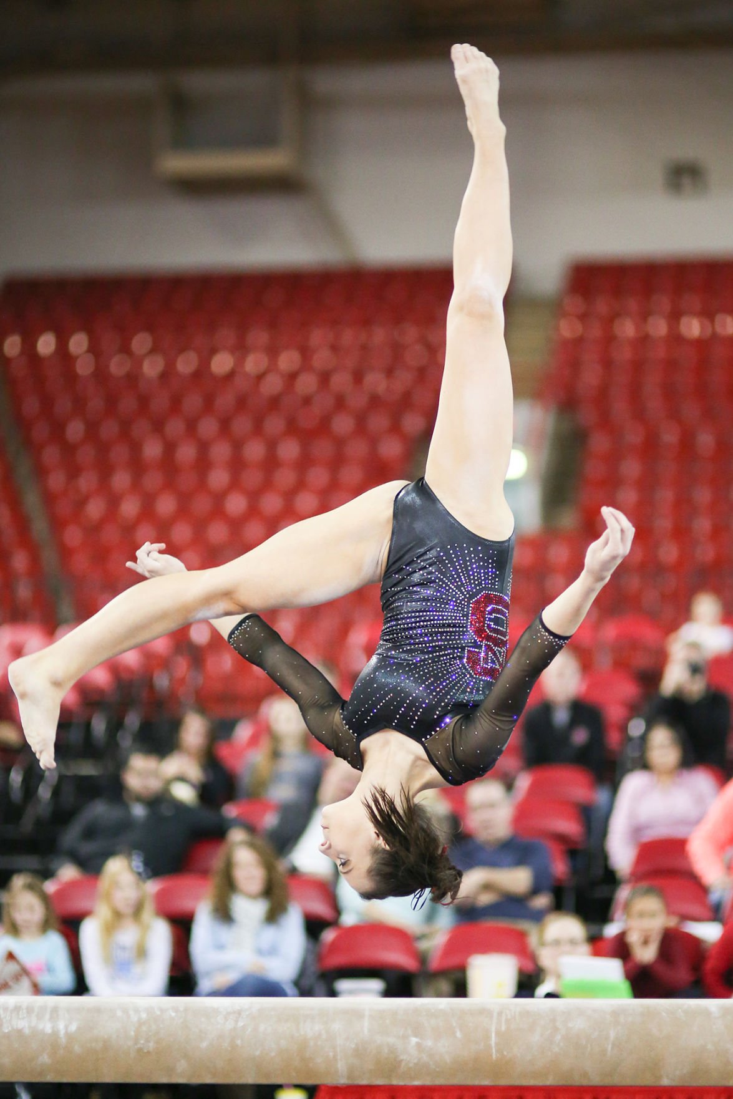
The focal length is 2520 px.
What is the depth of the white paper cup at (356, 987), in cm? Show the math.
Endpoints: (333, 987), (386, 987)
Real span ≈ 19.3 cm
Apparent span = 386 − 333 = 53 px
Distance from the camera = focal length × real span / apparent span = 2520 × 19.3 / 53 = 917.7 cm
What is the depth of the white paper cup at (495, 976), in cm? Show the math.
Endpoints: (466, 976), (518, 976)
Real span ≈ 17.0 cm
Apparent span = 518 − 466 = 52 px
Distance from the camera = focal length × real span / apparent span = 2520 × 17.0 / 52 = 823.8 cm
